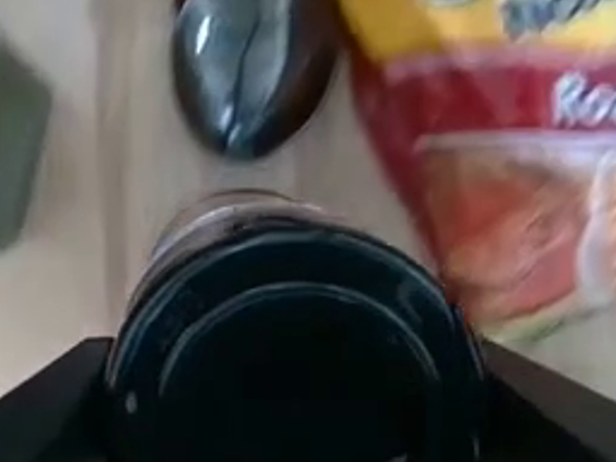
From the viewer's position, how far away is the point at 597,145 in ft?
0.550

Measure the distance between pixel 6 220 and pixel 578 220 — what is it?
11.8cm

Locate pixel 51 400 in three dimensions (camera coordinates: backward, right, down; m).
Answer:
(-0.080, -0.027, 0.018)

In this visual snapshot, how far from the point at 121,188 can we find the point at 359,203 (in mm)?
59

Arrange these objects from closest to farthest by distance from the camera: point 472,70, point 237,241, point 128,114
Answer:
point 237,241
point 472,70
point 128,114

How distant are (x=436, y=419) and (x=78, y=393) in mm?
39

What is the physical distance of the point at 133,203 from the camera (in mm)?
186

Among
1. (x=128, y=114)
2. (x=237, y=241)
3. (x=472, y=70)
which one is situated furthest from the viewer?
(x=128, y=114)

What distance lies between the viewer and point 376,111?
187 mm

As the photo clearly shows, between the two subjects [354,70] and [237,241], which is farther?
[354,70]

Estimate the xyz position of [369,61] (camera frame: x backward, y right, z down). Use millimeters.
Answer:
(-179, 13, -38)

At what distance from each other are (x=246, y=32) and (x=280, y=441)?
0.107 metres

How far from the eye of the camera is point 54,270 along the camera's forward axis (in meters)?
0.183

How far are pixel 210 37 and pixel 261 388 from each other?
4.05 inches

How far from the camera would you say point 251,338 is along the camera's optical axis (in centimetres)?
8.3

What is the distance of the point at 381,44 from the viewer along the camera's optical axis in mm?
173

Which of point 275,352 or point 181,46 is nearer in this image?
point 275,352

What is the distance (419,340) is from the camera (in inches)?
3.41

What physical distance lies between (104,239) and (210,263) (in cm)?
10.9

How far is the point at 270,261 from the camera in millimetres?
84

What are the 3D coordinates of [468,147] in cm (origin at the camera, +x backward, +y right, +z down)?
(-16.8, 3.3, -1.7)

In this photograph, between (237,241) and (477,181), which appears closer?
(237,241)

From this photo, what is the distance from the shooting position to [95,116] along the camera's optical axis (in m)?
0.183
